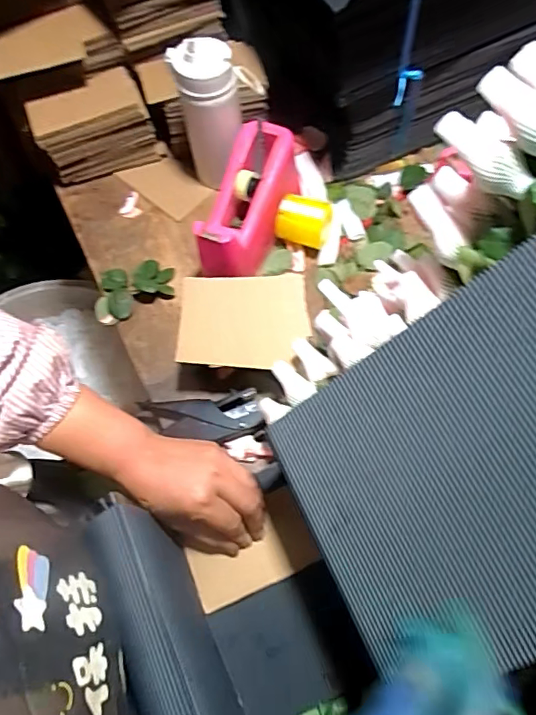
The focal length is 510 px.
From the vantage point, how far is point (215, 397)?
61.8cm

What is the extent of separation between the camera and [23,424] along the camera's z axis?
440 millimetres

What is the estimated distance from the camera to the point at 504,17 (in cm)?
59.6

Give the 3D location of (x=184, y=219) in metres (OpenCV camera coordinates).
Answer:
(-0.116, -0.194, 0.732)

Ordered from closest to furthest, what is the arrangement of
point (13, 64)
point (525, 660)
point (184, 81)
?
point (525, 660) → point (184, 81) → point (13, 64)

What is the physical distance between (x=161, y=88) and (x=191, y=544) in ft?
2.091

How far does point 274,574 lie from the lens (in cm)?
49.6

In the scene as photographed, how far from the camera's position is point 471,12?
0.571m

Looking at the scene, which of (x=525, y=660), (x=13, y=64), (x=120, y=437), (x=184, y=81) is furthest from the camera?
(x=13, y=64)

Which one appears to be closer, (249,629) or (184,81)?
(249,629)

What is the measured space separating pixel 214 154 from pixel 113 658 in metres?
0.622

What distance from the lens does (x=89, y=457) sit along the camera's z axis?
1.538 ft

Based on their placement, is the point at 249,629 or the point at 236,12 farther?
the point at 236,12

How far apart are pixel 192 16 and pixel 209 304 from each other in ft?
1.368

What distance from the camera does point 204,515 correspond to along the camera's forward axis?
45.2cm

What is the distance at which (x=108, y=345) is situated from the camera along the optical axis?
1.259m

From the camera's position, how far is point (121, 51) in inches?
27.99

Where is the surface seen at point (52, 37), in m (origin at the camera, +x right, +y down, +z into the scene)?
(-0.281, -0.420, 0.692)

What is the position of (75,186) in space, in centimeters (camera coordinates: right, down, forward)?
(-28.1, -25.2, 77.4)

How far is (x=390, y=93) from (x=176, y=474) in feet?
1.656

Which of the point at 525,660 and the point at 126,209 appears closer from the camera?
the point at 525,660

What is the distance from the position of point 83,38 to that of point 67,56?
3.5 cm

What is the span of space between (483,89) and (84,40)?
58.8 centimetres
